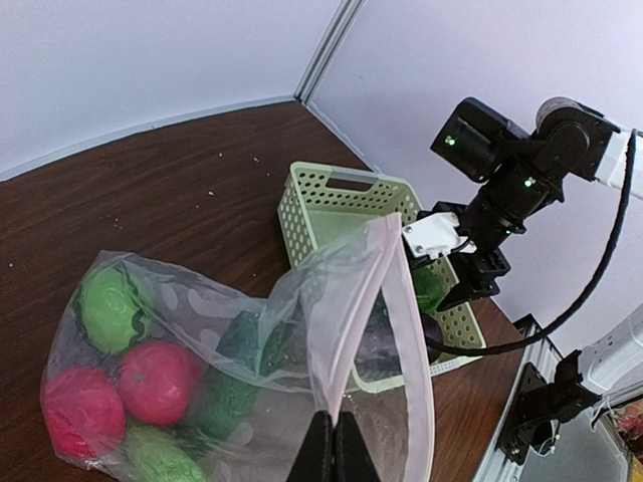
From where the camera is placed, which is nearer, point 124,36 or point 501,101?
point 124,36

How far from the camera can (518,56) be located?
0.439 meters

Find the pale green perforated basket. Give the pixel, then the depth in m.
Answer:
(332, 201), 0.501 m

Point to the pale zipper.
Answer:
(354, 302)

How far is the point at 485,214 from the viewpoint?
1.051 ft

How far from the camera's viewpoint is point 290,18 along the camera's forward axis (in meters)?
0.508

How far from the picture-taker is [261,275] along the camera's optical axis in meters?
0.407

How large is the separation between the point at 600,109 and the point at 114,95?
747mm

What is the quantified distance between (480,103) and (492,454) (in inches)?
18.40

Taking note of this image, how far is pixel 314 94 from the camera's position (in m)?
0.710

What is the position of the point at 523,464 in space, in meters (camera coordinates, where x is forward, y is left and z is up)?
(0.404, -0.309, -0.340)

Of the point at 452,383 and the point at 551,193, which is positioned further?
the point at 452,383

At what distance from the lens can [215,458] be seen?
221 millimetres

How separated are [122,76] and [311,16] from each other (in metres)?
0.367

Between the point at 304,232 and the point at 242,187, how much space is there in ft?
0.481

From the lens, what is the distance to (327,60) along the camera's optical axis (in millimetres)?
649

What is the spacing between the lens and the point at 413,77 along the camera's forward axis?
568mm

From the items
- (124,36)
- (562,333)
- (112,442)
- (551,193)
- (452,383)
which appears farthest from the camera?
(562,333)

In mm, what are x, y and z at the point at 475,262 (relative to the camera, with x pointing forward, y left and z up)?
(332, -153, -12)
